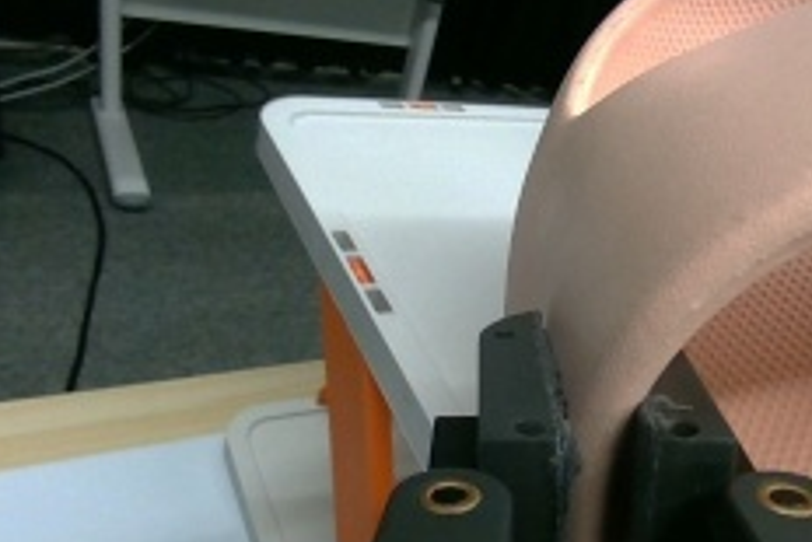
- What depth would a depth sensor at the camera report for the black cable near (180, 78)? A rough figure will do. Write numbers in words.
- two hundred one centimetres
